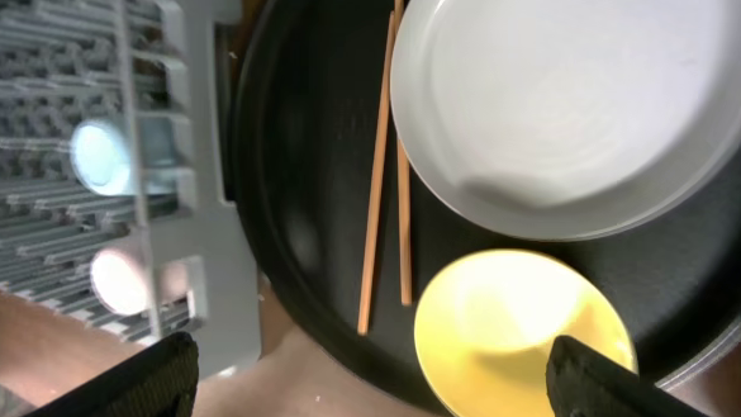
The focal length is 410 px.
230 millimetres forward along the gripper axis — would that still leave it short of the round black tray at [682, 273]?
no

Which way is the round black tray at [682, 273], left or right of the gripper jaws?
right

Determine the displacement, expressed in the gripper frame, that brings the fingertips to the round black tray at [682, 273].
right: 173 millimetres / down: 58 millimetres / forward: 120 millimetres

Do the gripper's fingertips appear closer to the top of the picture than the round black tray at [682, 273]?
no

